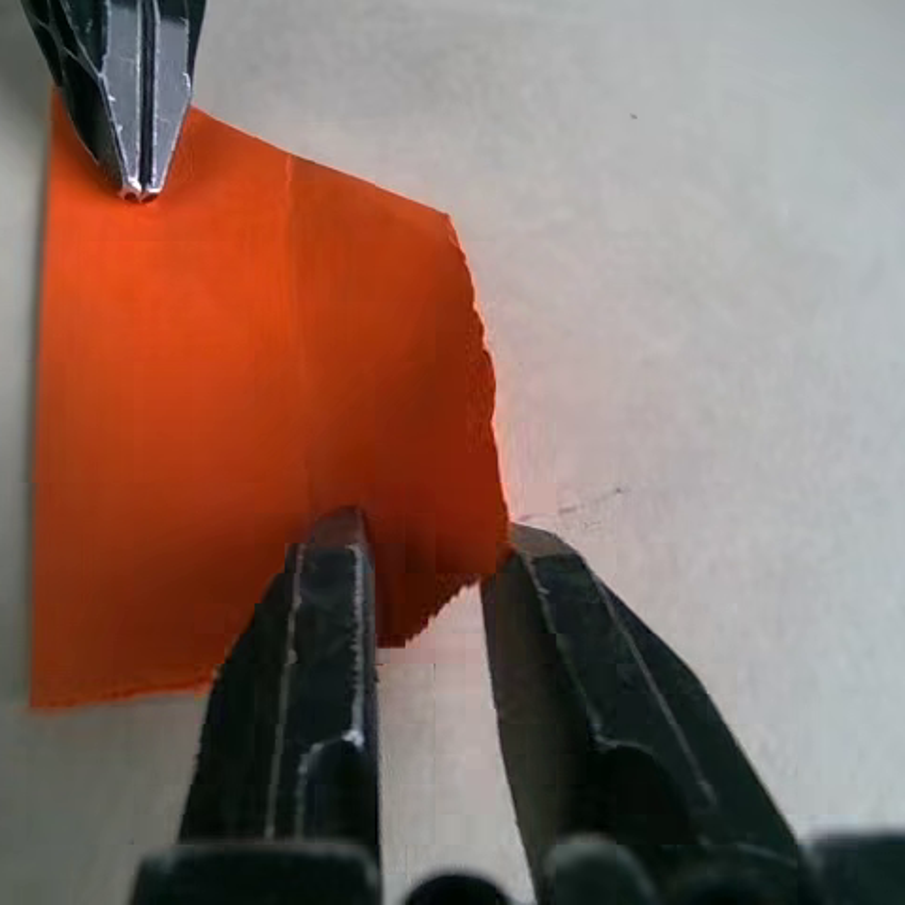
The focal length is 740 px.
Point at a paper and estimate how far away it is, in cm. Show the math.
Pixel: (264, 359)
Edge pixels: (37, 408), (491, 413)
Apparent size = sqrt((491 - 37)^2 + (413 - 408)^2) = 454 px
Real size: about 7.0 cm
Depth = focal length * real size / apparent size = 740 * 7.0 / 454 = 11.4 cm
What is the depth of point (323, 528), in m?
0.10
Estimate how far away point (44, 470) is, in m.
0.10
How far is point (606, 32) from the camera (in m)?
0.19
